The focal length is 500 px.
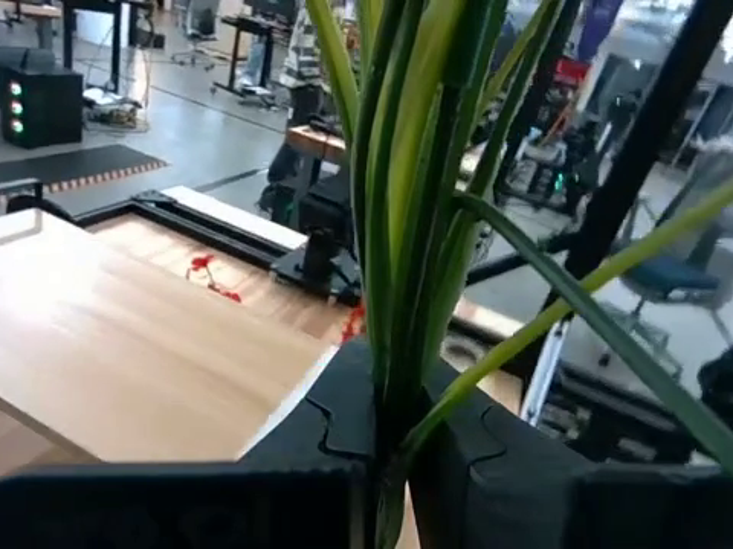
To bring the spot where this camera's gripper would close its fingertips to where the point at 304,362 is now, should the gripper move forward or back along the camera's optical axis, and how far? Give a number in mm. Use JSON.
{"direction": "forward", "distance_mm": 292}

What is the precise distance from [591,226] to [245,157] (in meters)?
3.788

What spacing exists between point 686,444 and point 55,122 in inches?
150.80

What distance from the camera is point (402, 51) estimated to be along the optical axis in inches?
3.09

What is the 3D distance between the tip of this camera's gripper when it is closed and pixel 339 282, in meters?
0.694

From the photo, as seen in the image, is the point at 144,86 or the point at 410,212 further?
the point at 144,86

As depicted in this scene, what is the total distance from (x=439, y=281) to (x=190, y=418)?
0.917 feet

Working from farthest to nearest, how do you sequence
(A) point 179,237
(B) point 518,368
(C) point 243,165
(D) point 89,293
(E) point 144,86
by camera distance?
(E) point 144,86
(C) point 243,165
(A) point 179,237
(B) point 518,368
(D) point 89,293

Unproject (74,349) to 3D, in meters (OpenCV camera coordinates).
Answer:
(-0.211, 0.054, 0.344)

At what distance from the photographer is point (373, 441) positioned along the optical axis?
66mm

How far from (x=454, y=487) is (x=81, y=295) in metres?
0.412

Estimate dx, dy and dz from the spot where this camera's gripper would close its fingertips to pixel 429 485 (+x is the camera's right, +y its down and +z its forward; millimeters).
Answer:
(6, 17, -24)

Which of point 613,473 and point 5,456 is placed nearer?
point 613,473

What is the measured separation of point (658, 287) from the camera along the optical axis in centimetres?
258.3

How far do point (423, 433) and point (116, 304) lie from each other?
38.8 centimetres

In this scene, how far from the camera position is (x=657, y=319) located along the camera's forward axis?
2.968 m

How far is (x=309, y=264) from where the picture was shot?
2.642 feet

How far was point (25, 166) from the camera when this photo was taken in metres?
2.897

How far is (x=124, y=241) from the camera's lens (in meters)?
0.783

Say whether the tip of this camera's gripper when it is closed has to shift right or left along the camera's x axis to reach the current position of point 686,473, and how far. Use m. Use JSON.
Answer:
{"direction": "right", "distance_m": 0.017}

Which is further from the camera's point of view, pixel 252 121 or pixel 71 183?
pixel 252 121

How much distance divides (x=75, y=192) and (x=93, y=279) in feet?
9.199

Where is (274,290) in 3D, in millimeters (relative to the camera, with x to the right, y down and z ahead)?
(-147, 25, 777)

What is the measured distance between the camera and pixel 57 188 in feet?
9.116

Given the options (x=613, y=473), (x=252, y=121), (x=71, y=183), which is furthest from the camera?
(x=252, y=121)

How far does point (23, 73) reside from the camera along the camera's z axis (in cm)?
297.4

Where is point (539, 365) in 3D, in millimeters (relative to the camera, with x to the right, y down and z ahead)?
(233, 123, 675)
